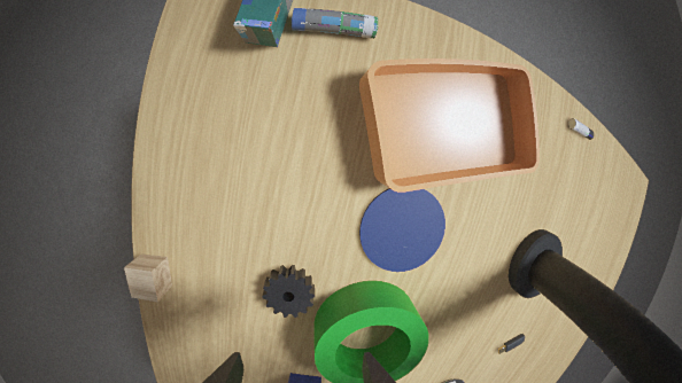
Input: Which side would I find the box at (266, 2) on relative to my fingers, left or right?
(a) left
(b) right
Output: a
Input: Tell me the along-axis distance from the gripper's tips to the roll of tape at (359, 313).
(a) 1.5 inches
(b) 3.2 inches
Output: b
